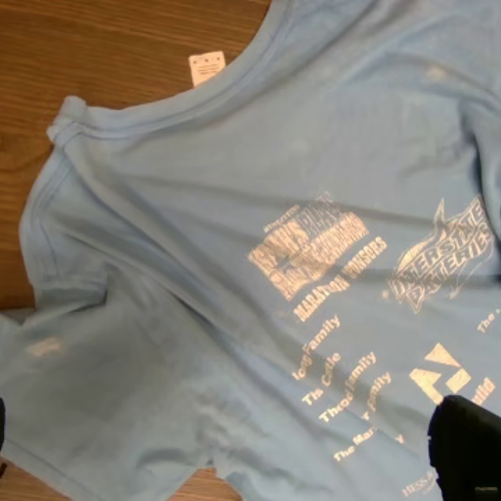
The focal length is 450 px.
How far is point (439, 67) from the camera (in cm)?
35.1
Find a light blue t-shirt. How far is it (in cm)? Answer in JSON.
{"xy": [294, 221], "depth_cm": 34.4}
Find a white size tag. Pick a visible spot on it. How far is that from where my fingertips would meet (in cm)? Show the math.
Where the fingertips would meet: at (216, 412), depth ≈ 9.5 cm
White size tag: at (208, 63), depth ≈ 33.4 cm
Ahead = object depth - fingertip depth = 33.4 - 9.5 = 23.9 cm
Right of the fingertips ≈ -0.9 cm
Down from the fingertips ≈ -17.4 cm
Total distance = √(ahead² + right² + down²) = √(23.9² + (-0.9)² + (-17.4)²) = 29.6 cm
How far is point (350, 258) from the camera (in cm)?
35.0
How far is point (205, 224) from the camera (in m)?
0.336
